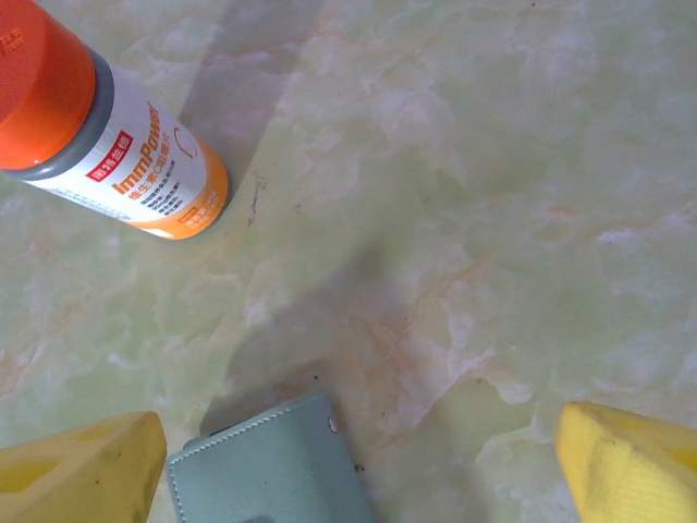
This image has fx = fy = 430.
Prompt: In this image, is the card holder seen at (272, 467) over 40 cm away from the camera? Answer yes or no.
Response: No

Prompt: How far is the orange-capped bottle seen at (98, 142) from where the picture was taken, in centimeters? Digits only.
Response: 14.0

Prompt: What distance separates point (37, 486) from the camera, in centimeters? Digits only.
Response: 6.2

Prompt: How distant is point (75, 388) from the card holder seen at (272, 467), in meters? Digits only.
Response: 0.125

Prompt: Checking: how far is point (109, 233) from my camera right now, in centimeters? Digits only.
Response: 23.2

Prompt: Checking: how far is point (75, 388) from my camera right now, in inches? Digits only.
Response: 8.5

